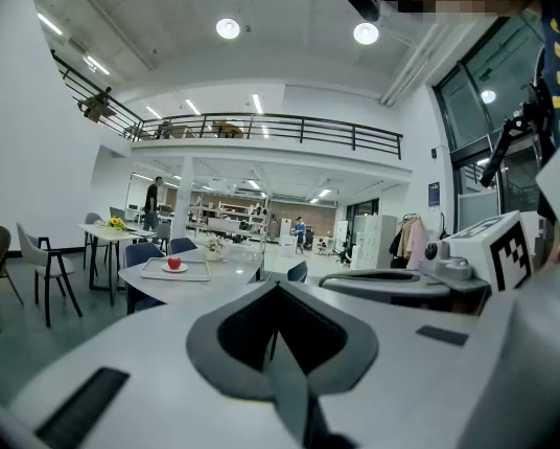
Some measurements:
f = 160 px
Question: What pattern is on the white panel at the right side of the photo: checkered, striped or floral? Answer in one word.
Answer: Checkered

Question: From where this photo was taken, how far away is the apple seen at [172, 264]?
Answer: About 81 centimetres from the camera.

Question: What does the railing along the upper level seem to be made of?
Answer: Dark painted metal

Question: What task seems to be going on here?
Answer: A robot or hand-held gripper seems to be moving around a room with tables, but the exact task isn't clear.

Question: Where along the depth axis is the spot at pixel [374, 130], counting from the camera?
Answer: The depth is 322 centimetres.

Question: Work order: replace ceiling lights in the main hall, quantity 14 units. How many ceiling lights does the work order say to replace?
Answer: The work order says to replace 14 units.

